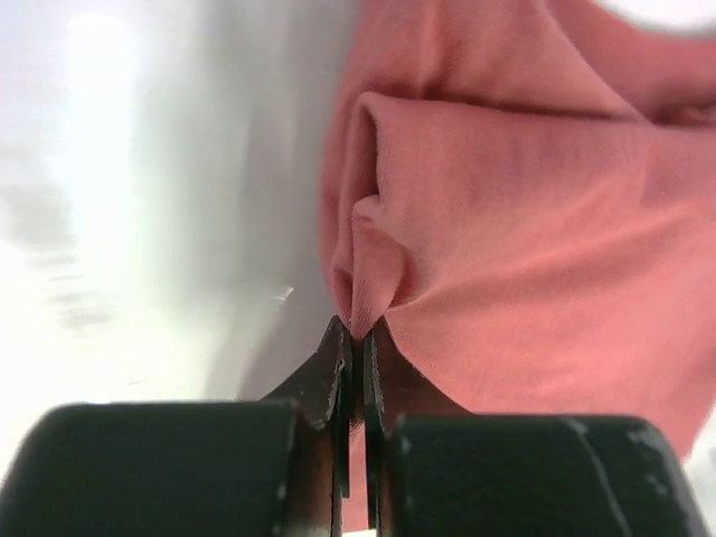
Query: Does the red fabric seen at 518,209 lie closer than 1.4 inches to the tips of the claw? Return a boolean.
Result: False
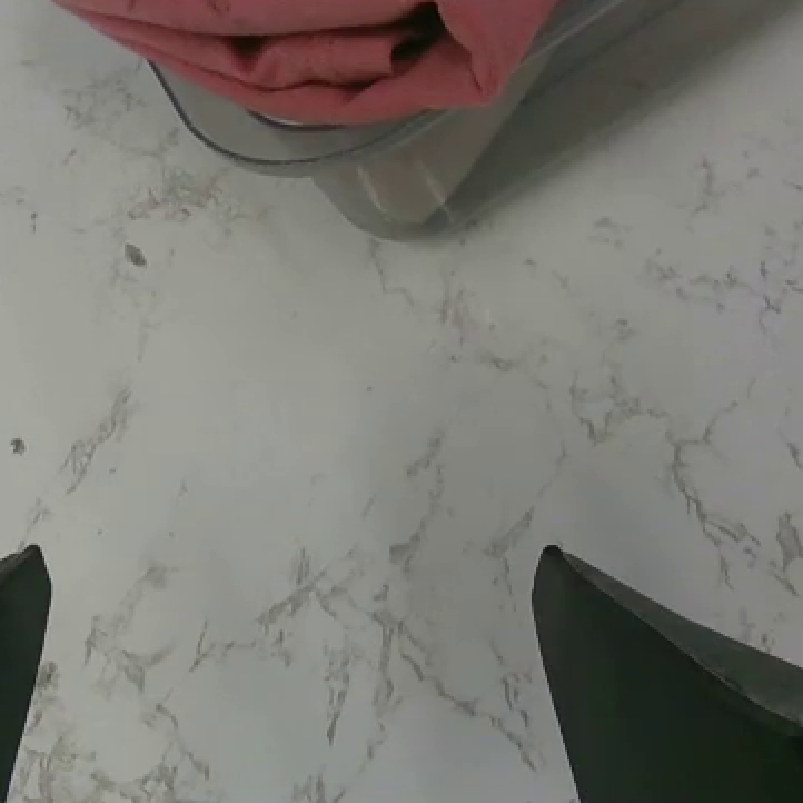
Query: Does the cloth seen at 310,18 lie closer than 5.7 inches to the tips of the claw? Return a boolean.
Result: True
